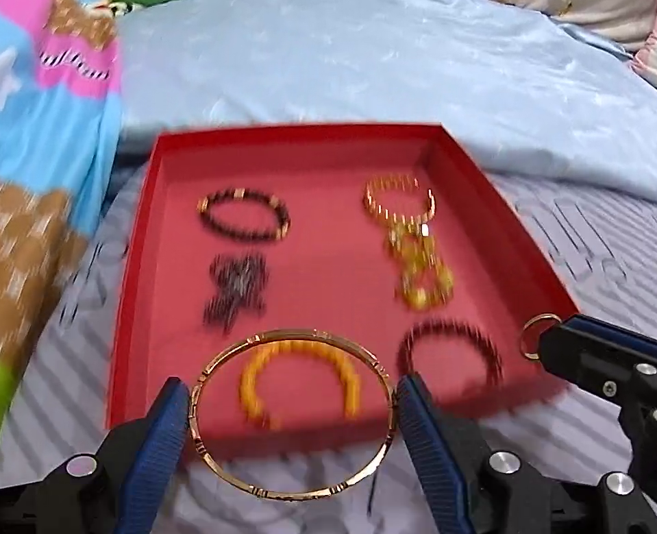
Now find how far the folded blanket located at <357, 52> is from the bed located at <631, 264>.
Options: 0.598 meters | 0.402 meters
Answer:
0.402 meters
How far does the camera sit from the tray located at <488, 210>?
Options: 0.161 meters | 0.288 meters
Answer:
0.288 meters
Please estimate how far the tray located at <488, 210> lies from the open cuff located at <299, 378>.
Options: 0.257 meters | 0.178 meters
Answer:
0.178 meters
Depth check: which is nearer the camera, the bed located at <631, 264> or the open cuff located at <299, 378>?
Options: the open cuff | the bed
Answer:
the open cuff
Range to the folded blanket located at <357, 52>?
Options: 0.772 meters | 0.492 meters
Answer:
0.492 meters
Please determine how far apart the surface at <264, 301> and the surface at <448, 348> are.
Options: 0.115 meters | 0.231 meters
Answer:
0.115 meters
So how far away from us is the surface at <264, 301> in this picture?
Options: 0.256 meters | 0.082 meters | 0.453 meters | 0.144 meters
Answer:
0.256 meters
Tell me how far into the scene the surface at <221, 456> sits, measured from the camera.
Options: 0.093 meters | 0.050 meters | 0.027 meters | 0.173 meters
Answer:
0.173 meters
